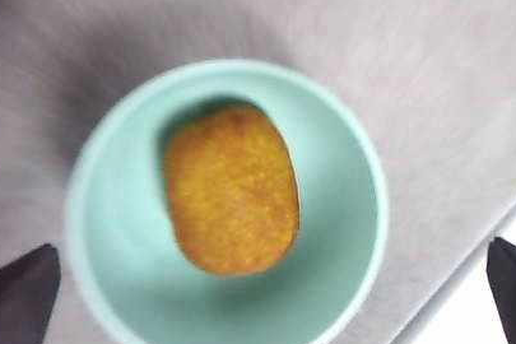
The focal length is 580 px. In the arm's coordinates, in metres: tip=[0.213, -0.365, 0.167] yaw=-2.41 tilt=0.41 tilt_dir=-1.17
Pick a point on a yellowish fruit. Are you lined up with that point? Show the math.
Yellowish fruit: pixel (232, 190)
Spot straight below the gripper: (240, 199)
Offset right in the image ≈ -0.003 m
Offset up in the image ≈ 0.004 m
Image right, in the arm's axes = (cos(yaw), sin(yaw)) = (cos(-2.41), sin(-2.41)) = (-0.744, -0.668)
Image up, in the arm's axes = (-sin(yaw), cos(yaw)) = (0.668, -0.744)
Move = offset right × image right + offset up × image up = -0.003 × (-0.744, -0.668) + 0.004 × (0.668, -0.744) = (0.005, -0.001) m
Goal = tip + move = (0.213, -0.365) + (0.005, -0.001) = (0.218, -0.366) m
Distance to move = √(0.005² + (-0.001)²) = 0.005 m
Lined up (within 0.02 m)? 0.005 < 0.02, so yes
